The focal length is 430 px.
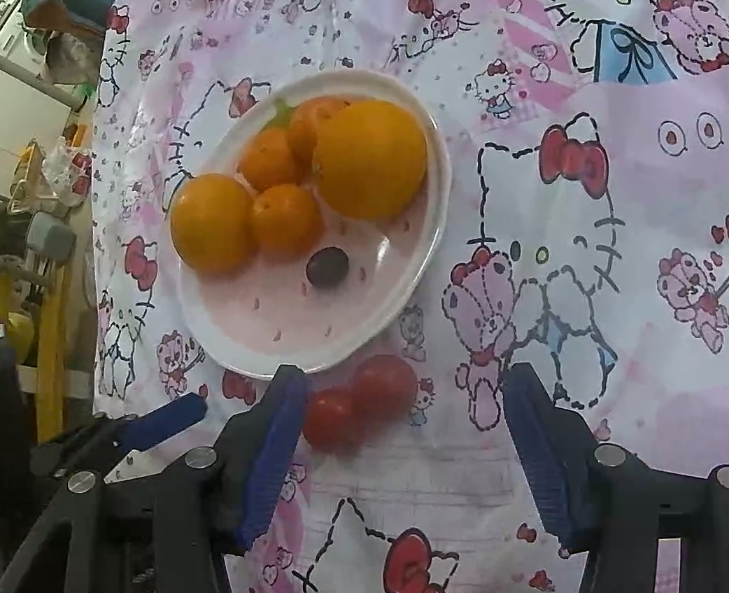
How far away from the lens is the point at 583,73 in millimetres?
170

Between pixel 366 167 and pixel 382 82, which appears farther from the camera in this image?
pixel 382 82

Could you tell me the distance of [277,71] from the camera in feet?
1.00

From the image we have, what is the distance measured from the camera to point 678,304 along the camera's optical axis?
0.499ft

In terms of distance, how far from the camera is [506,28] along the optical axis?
0.681ft

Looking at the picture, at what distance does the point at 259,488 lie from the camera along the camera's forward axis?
3.16 inches

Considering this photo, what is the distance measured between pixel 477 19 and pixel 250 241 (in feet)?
0.65

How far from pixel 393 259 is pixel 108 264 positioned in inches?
11.18

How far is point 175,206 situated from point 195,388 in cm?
12.2

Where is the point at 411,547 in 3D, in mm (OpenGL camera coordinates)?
(20, -123, -184)

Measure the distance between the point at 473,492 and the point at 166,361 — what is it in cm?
22.7

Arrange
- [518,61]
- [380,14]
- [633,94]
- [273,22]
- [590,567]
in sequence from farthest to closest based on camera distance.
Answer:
1. [273,22]
2. [380,14]
3. [518,61]
4. [633,94]
5. [590,567]

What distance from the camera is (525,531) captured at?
0.15 metres

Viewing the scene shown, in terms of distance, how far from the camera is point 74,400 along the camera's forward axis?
1261 mm

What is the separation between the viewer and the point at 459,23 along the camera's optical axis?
0.23m

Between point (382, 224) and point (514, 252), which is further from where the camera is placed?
point (382, 224)

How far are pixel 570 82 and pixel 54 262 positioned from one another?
2037 millimetres

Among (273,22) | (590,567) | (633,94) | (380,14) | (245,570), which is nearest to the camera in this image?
(590,567)

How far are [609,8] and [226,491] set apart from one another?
0.861 ft

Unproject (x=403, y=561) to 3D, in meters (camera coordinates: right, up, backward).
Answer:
(0.016, -0.130, -0.183)

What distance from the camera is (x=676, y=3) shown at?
15.1 cm

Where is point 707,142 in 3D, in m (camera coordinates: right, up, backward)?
(0.161, 0.070, -0.146)

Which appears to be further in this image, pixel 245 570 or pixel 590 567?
pixel 245 570
